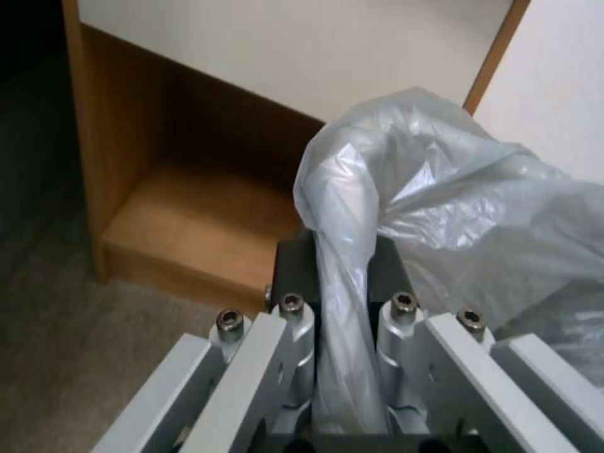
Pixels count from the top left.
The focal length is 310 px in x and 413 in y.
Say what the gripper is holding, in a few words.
A translucent plastic bag
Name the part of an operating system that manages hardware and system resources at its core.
The kernel
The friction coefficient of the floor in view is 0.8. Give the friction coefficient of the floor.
0.8
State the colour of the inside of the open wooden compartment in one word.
Brown
Distance from pixel column 335, row 380 to the bag at column 440, row 189?
Best guess: 7.8 cm.
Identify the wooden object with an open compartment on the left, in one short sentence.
It is a cabinet or shelf unit.
